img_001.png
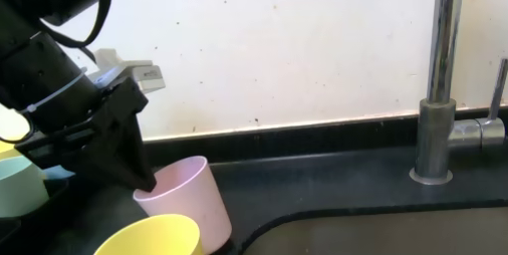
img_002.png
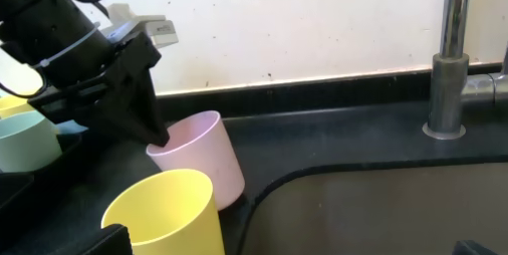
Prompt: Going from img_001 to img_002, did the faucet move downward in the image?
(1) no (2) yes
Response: 1

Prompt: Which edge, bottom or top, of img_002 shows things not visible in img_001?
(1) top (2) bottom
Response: 2

